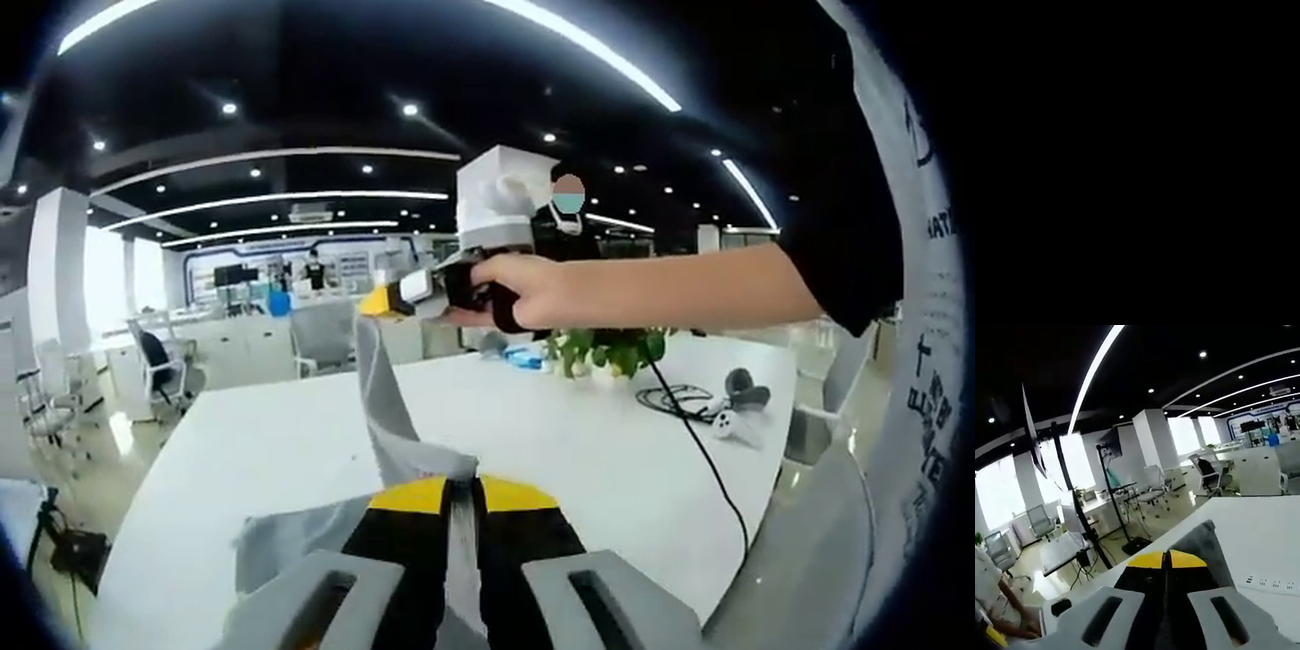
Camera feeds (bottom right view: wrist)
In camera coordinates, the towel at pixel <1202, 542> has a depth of 14 centimetres.
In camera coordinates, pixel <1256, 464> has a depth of 185 centimetres.
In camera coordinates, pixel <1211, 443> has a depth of 458 centimetres.
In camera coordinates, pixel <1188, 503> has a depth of 318 centimetres.
